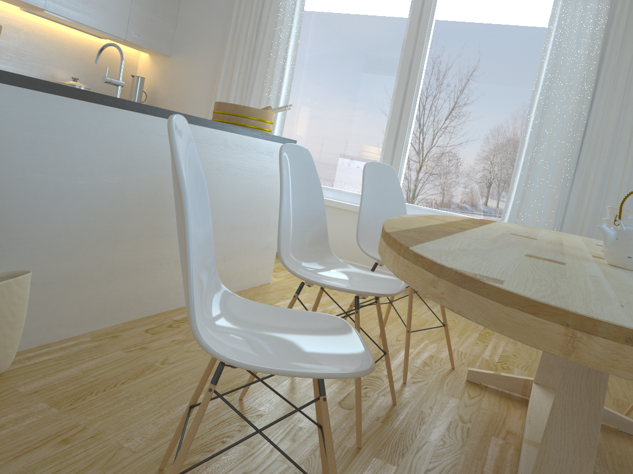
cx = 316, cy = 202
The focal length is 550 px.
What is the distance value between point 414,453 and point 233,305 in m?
0.85

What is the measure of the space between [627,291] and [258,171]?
235 cm

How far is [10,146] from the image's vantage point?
1744 millimetres

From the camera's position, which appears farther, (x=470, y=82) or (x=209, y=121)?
(x=470, y=82)

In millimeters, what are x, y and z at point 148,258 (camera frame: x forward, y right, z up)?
(2457, -754, -251)

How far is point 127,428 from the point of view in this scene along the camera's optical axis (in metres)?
1.58

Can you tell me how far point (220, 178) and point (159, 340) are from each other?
914 mm

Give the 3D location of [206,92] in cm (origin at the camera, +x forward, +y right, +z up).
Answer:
(506, -102, 102)

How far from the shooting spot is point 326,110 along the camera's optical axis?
4.67 meters

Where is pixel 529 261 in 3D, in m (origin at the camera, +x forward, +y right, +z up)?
(1.22, 0.47, -0.13)

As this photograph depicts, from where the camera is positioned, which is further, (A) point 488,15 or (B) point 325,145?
(B) point 325,145

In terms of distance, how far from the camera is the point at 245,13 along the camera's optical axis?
4.82 metres

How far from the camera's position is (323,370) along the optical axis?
104cm

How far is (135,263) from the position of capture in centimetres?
238

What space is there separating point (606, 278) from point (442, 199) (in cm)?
313

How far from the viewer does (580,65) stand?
372 cm

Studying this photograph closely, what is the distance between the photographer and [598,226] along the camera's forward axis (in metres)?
1.46

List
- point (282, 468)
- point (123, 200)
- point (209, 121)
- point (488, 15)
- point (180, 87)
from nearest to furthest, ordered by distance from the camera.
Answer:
point (282, 468)
point (123, 200)
point (209, 121)
point (488, 15)
point (180, 87)

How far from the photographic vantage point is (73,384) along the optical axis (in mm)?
1767

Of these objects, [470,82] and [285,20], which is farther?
[285,20]

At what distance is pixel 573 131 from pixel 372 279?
2.41 meters

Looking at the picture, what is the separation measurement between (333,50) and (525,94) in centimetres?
160

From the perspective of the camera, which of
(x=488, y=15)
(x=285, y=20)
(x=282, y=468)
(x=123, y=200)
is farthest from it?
(x=285, y=20)
